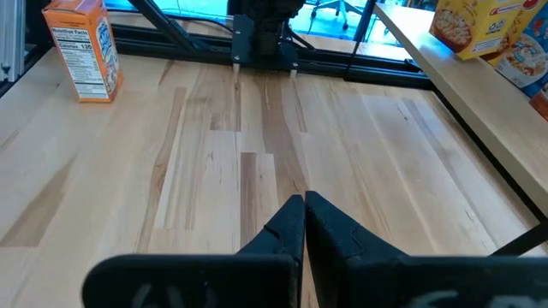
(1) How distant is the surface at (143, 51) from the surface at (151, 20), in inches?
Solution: 2.6 inches
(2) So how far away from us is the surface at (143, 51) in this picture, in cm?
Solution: 49.1 centimeters
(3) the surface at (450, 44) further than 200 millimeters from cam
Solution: yes
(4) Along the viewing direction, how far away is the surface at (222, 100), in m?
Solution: 0.445 meters
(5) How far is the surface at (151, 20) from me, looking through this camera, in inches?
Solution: 17.7 inches
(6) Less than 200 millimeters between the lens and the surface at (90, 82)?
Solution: no
